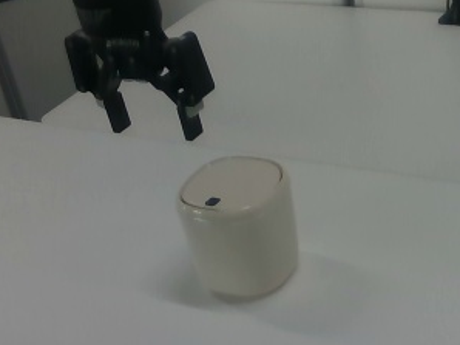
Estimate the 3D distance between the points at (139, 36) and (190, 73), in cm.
5.9
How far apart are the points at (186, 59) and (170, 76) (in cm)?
3.6
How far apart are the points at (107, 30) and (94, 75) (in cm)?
11.4
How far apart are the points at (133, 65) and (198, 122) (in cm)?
8.1
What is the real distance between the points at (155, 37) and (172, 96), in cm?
5.7
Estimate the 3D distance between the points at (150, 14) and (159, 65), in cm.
5.0
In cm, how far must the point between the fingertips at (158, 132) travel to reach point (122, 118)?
4.5
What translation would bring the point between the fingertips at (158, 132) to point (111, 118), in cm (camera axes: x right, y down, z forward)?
-4.8, -1.4, 0.5
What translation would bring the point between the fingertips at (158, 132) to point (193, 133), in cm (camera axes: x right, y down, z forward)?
4.0, 0.4, -3.3
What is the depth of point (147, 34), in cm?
85.8
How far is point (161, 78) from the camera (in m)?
0.88
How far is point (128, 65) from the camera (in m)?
0.89
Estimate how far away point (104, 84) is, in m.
0.91
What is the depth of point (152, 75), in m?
0.87
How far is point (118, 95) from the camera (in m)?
0.94
